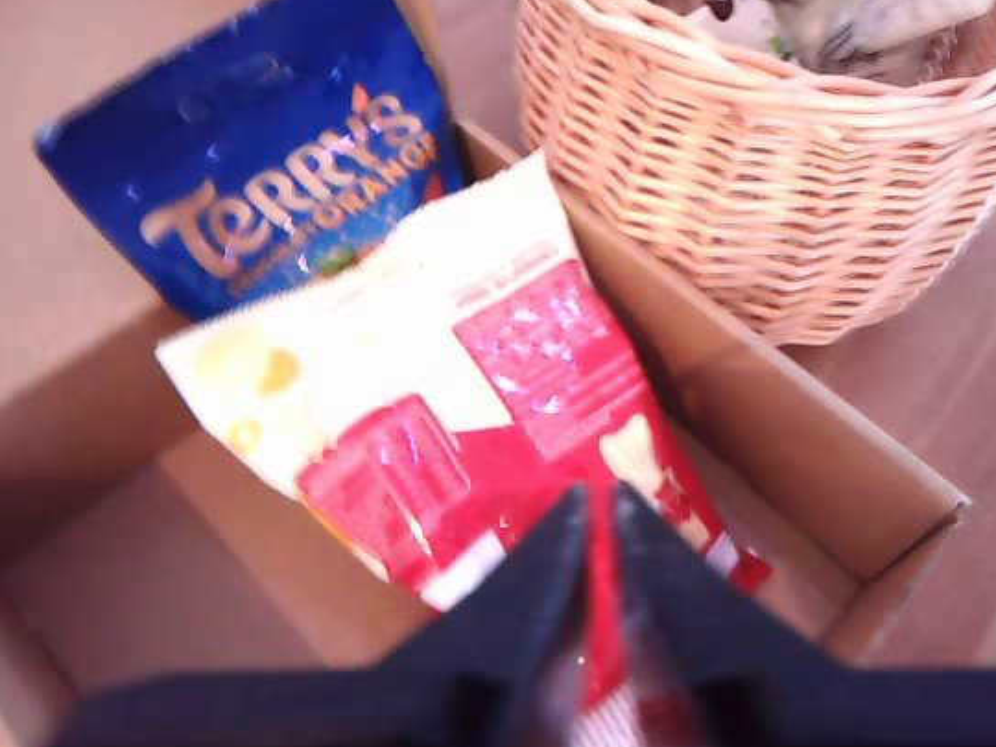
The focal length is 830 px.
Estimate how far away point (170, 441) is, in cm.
27.5
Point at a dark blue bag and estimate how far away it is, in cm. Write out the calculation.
Position in the image: (266, 152)
Endpoints: (113, 241), (426, 64)
Apparent size = √((426 - 113)² + (241 - 64)²) = 360 px
True size ≈ 10.5 cm
Distance from the camera = focal length · true size / apparent size = 830 · 10.5 / 360 = 24.2 cm
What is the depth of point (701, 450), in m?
0.29
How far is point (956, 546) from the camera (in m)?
0.28
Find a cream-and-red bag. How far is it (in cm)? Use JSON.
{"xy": [425, 395], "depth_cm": 22.8}
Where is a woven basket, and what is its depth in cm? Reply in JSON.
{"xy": [810, 196], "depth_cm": 24.1}
